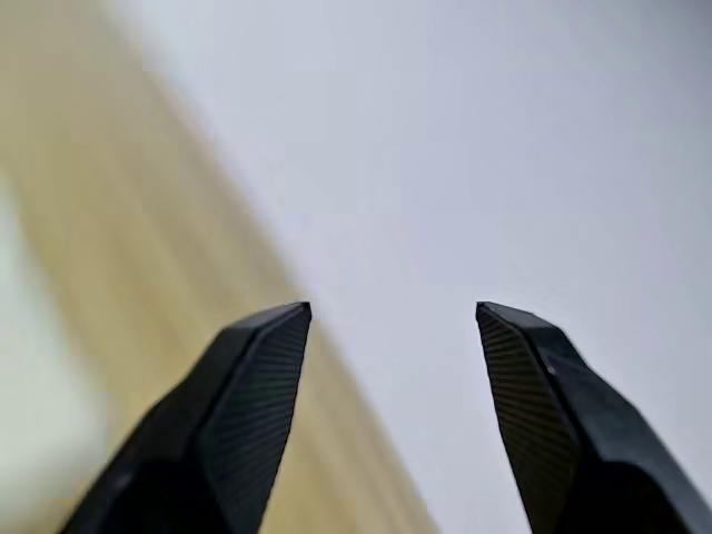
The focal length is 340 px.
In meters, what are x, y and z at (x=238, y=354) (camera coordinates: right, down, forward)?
(-0.024, 0.013, 0.065)

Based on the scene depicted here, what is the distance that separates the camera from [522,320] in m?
0.076

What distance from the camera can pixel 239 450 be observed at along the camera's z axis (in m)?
0.063

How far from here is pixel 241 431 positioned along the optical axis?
0.064 m

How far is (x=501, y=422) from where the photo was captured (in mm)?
82

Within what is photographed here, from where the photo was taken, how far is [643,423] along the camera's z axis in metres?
0.057

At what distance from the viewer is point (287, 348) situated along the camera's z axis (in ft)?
0.271

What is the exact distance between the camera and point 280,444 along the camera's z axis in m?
0.079

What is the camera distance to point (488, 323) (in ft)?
0.287

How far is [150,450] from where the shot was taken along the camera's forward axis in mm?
54
